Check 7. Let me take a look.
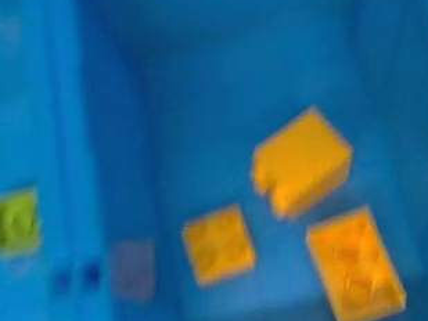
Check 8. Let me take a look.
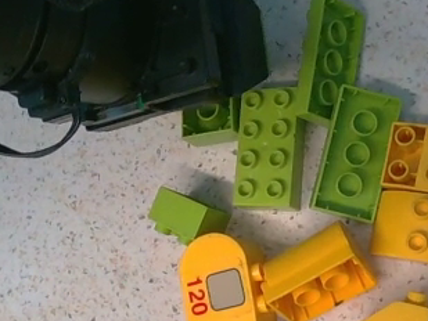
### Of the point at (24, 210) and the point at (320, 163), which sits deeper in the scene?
The point at (24, 210).

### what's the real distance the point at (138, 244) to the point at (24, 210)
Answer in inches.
Approximately 3.8 inches.

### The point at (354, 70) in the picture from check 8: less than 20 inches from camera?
Yes.

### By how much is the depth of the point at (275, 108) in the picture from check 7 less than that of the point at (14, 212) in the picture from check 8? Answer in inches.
2.3 inches.

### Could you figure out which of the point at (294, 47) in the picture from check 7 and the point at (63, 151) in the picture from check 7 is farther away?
The point at (294, 47) in the picture from check 7.

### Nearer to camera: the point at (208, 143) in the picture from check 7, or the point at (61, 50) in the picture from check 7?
The point at (61, 50) in the picture from check 7.

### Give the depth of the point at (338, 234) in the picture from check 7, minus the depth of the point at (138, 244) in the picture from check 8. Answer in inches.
-2.7 inches.

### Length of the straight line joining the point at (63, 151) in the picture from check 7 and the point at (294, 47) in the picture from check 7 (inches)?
Approximately 6.9 inches.

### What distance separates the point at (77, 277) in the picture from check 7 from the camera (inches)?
Approximately 7.3 inches.

